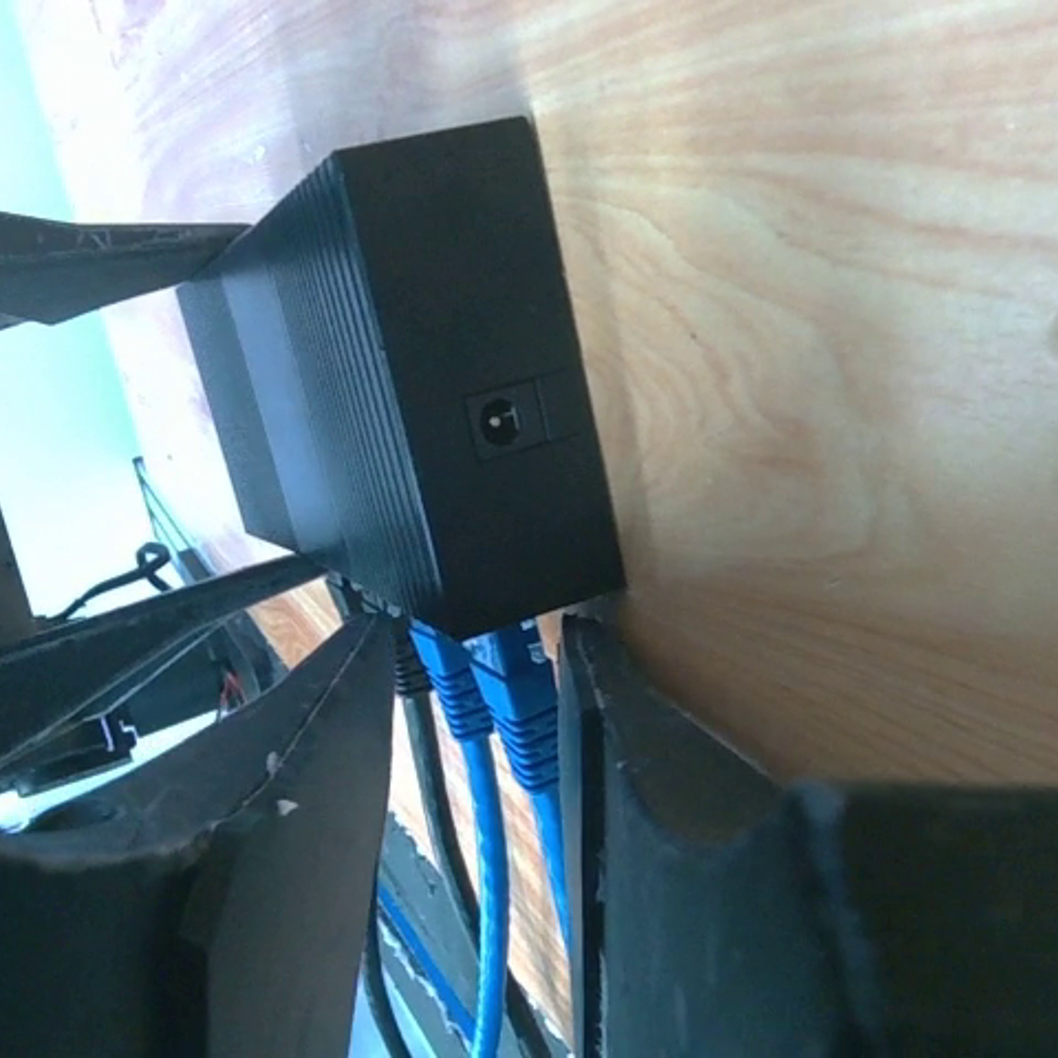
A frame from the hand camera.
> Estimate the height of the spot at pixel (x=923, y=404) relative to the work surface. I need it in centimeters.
around 0.0 cm
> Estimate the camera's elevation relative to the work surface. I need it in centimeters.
around 6.9 cm
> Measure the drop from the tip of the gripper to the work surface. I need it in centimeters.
around 1.9 cm
